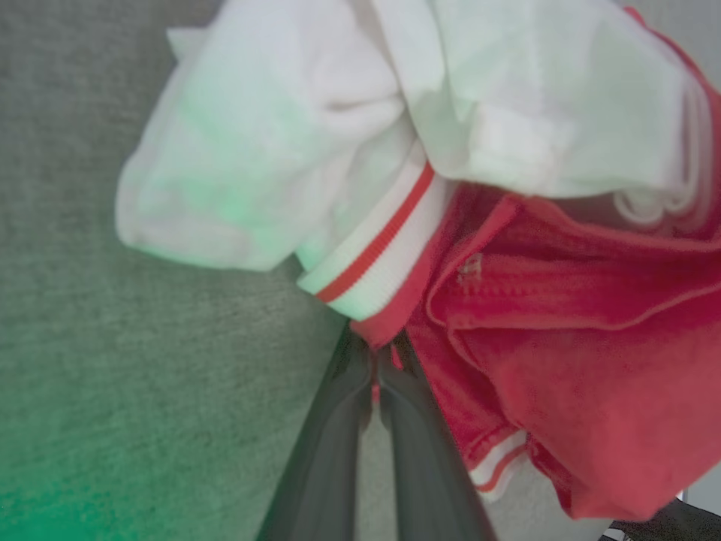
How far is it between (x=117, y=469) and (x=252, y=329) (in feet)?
0.115

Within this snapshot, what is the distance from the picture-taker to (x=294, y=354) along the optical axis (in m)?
0.087

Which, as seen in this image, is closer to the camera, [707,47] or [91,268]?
[91,268]

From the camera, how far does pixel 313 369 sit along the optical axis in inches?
3.57

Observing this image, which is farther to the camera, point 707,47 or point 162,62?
point 707,47

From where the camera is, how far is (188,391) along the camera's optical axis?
0.076 metres

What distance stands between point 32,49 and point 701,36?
32.2 cm

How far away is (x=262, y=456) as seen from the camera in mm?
86

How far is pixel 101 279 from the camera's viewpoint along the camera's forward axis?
6.5 cm

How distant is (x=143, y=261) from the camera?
68 mm

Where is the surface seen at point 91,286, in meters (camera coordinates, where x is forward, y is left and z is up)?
(0.063, 0.045, -0.003)

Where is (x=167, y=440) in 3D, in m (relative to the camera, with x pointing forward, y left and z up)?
(0.075, 0.038, -0.034)

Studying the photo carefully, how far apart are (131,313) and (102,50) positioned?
4.4 centimetres

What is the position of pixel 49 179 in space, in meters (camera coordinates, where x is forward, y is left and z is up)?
(0.057, 0.048, 0.014)

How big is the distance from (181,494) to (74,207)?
0.060 metres

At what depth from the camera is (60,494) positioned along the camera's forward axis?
66 millimetres

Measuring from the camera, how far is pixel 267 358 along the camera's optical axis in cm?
8.4

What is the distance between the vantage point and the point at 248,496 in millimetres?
85

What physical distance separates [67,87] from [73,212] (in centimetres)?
1.9
